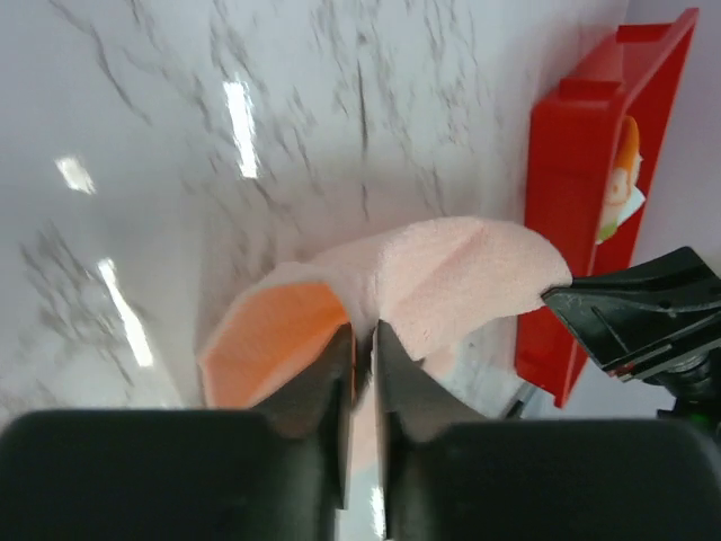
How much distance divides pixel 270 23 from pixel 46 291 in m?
0.13

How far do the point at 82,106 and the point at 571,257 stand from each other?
0.44 metres

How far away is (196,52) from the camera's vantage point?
0.501ft

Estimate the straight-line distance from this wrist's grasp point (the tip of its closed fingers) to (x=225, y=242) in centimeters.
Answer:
7.6

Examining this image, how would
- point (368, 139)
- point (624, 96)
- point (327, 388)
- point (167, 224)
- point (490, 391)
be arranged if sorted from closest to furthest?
point (327, 388), point (167, 224), point (368, 139), point (624, 96), point (490, 391)

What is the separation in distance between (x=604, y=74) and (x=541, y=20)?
8.9cm

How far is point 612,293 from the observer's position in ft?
1.02

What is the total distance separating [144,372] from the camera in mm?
175

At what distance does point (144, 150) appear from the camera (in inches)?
5.87

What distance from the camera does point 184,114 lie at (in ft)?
0.51

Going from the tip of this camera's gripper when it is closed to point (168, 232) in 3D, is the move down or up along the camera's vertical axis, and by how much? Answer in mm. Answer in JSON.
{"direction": "up", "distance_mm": 34}

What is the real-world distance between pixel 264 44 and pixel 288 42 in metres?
0.01

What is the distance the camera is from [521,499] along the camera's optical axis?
0.03 meters

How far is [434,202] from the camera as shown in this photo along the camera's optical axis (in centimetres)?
31.4

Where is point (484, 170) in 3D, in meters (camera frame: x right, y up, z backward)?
(0.098, 0.084, -0.365)

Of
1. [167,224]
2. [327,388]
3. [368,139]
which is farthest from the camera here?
[368,139]

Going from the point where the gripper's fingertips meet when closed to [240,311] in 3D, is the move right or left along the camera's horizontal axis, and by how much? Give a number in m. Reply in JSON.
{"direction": "left", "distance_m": 0.053}

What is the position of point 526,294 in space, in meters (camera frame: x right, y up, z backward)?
(0.106, -0.015, -0.293)

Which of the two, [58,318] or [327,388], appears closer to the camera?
[327,388]

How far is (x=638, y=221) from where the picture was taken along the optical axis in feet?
2.20

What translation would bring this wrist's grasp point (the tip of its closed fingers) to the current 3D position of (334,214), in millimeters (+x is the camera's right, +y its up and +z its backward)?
(-16, 49, -86)

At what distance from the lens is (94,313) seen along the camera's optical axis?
15.3 centimetres

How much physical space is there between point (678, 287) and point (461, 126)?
0.630 ft

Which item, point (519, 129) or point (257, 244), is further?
point (519, 129)

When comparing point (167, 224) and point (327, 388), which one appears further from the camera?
point (167, 224)

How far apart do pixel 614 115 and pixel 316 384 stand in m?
0.36

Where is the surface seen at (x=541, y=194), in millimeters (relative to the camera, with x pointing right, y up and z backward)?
(175, 78, -441)
